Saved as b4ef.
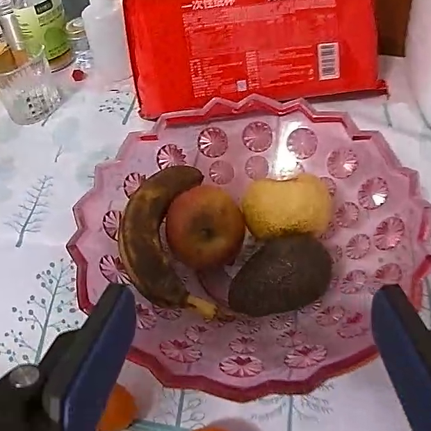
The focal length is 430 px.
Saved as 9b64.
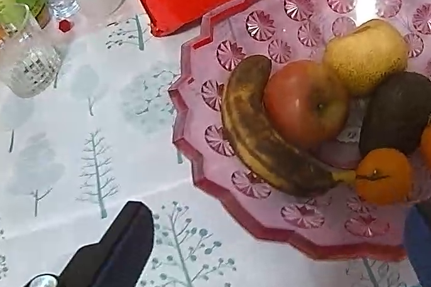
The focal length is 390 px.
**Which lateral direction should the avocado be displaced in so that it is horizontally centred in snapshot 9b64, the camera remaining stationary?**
Left

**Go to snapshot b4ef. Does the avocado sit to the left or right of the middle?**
Right

